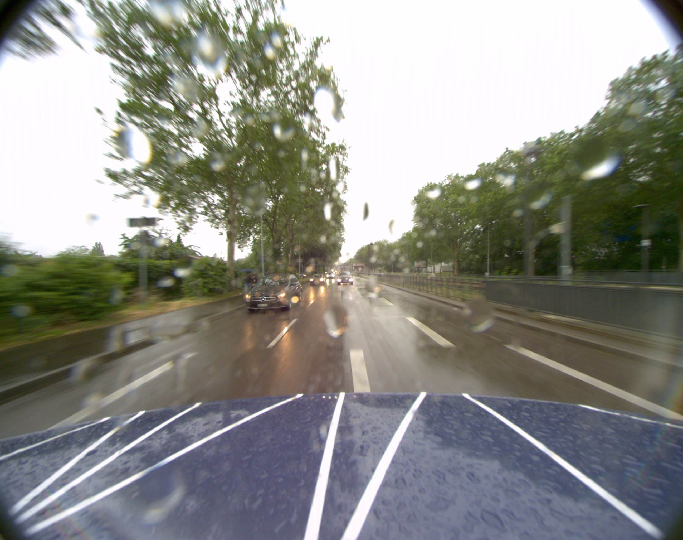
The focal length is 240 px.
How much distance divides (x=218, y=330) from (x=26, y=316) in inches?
160

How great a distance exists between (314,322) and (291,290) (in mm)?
3275

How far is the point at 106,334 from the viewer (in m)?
6.64

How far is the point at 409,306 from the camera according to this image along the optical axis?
10.5 meters

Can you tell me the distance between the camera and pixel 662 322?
3.83m

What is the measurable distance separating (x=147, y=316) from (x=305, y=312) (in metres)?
5.60

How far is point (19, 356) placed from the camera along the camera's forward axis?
490 cm

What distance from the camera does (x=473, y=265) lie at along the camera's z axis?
64375mm

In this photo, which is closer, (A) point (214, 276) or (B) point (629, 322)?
(B) point (629, 322)

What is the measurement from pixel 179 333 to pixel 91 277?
2.98 metres

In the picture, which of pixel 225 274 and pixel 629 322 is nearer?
pixel 629 322

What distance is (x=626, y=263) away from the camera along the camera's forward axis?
30.2m

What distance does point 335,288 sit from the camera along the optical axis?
2368 centimetres

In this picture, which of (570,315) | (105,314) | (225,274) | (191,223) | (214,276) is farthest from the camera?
(191,223)

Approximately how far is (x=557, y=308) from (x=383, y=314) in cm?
492

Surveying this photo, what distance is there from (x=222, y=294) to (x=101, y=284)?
8.63 metres

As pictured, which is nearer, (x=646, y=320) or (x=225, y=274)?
(x=646, y=320)

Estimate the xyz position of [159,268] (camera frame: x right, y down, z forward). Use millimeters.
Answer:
(-12337, -306, 16094)

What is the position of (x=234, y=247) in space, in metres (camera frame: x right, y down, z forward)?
(-7.35, -1.67, 16.29)

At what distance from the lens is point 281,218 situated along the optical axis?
37.4 metres

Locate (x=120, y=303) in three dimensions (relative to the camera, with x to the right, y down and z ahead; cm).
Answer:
(-682, 93, 733)

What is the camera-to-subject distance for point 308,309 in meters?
10.7

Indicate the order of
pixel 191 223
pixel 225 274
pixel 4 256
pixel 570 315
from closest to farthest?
pixel 570 315 < pixel 4 256 < pixel 225 274 < pixel 191 223
